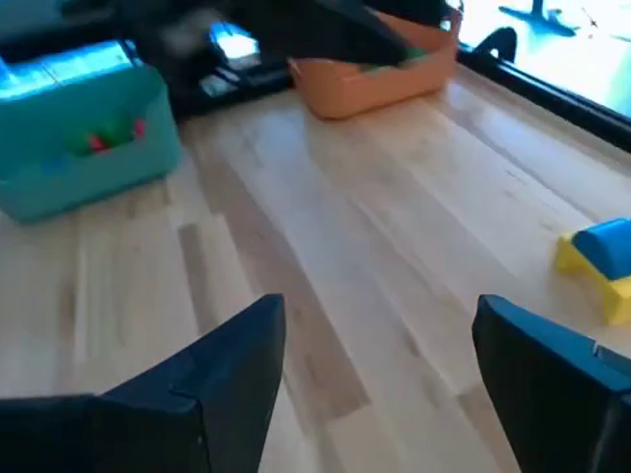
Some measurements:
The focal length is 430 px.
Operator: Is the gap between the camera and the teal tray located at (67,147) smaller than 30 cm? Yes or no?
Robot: no
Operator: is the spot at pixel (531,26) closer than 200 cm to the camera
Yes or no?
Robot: no
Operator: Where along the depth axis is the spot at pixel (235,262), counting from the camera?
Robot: 36 cm
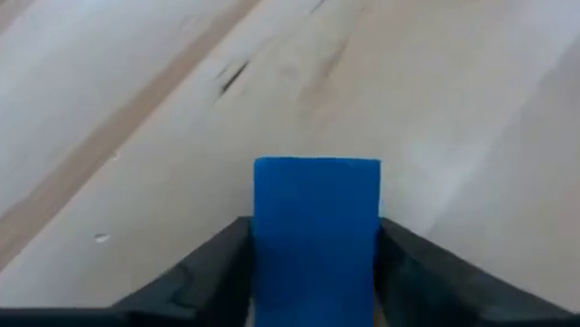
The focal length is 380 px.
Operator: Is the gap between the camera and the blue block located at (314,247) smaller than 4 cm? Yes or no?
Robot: no
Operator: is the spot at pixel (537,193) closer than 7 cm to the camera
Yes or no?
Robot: no
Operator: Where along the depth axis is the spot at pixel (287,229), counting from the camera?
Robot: 9 cm
